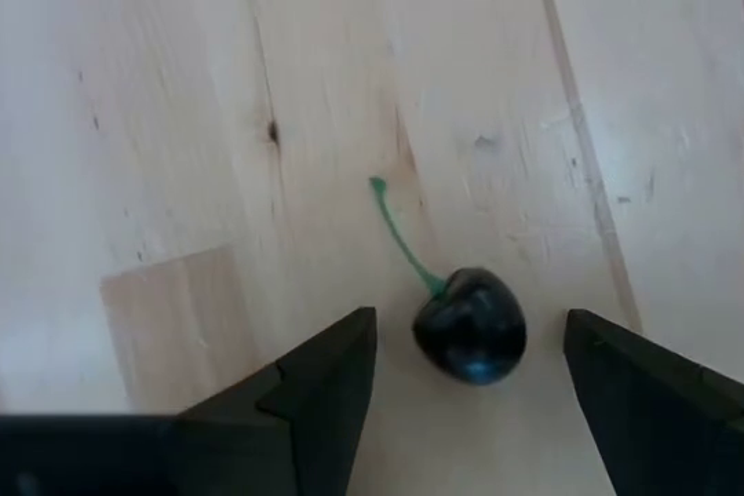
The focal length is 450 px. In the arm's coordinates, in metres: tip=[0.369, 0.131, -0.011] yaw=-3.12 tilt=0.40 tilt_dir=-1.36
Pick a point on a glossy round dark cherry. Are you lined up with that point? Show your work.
Glossy round dark cherry: at (469, 328)
Going straight down, the gripper lands at: (474, 326)
Error right in the image ≈ -0.001 m
Error up in the image ≈ 0.000 m
Image right, in the arm's axes = (cos(yaw), sin(yaw)) = (cos(-3.12), sin(-3.12)) = (-1.000, -0.022)
Image up, in the arm's axes = (-sin(yaw), cos(yaw)) = (0.022, -1.000)
Move = error right * image right + error up * image up = -0.001 * (-1.000, -0.022) + 0.000 * (0.022, -1.000) = (0.001, 0.000) m
Target = tip + move = (0.369, 0.131) + (0.001, 0.000) = (0.370, 0.131) m
Distance to move = sqrt(0.001^2 + 0.000^2) = 0.001 m
Lined up (within 0.02 m)? 0.001 < 0.02, so yes
